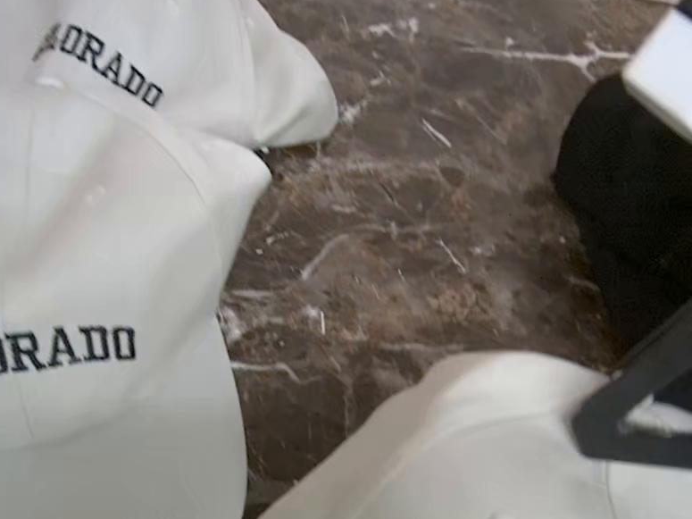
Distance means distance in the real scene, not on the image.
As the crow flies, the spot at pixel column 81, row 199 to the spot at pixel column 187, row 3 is 17 cm.
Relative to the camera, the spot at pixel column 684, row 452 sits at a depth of 18 cm.
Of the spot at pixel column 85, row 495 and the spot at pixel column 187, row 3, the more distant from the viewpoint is the spot at pixel column 187, row 3.
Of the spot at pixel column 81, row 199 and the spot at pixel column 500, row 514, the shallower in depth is the spot at pixel column 500, row 514.
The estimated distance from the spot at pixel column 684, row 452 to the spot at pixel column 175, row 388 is 21 cm.
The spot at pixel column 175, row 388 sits 27 cm from the camera.
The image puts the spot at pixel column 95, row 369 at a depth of 23 cm.
